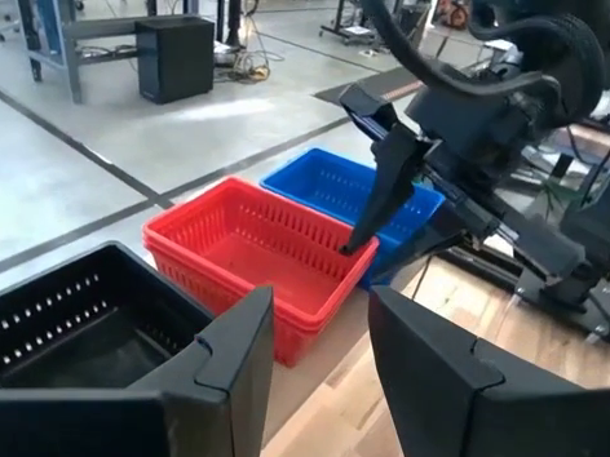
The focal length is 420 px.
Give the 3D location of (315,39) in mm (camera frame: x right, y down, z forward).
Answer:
(137, -2437, 5406)

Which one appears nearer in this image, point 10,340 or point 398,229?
point 10,340

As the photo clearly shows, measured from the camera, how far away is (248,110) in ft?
10.949

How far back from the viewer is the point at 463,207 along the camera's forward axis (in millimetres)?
283

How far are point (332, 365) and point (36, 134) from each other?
287.2cm

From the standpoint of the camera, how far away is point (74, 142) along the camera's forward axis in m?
2.530

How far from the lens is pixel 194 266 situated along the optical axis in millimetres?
304

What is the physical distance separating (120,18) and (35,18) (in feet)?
2.255

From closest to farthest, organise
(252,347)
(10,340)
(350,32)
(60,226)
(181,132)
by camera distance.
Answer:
(252,347) → (10,340) → (60,226) → (181,132) → (350,32)

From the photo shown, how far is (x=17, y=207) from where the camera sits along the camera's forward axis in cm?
193.2

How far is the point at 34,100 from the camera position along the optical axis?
9.610 ft

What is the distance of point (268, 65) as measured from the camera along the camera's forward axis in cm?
430.9

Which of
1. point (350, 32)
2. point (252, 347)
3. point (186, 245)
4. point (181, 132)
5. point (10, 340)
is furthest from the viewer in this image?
point (350, 32)

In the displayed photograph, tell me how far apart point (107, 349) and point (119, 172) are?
2.255 meters

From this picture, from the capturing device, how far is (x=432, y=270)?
0.687m

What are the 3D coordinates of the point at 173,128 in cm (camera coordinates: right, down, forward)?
(-91.5, -69.7, 288.6)

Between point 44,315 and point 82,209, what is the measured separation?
195.1 centimetres

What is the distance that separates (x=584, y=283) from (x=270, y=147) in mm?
2405

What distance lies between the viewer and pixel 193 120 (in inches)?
119.47

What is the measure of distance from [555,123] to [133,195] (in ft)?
7.134

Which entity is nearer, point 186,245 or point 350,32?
point 186,245

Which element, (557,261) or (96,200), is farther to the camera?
(96,200)

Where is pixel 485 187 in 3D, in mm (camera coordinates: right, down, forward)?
(118, -27, 277)
